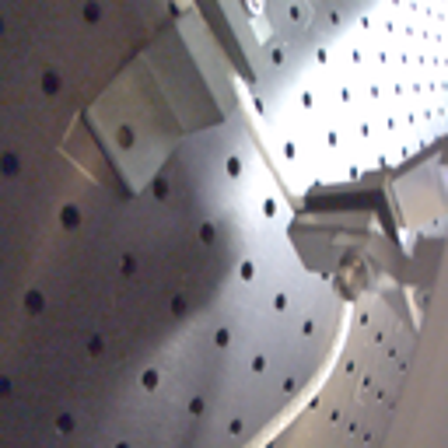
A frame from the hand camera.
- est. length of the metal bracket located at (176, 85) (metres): 0.047
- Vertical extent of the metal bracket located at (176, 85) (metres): 0.029
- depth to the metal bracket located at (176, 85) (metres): 0.124
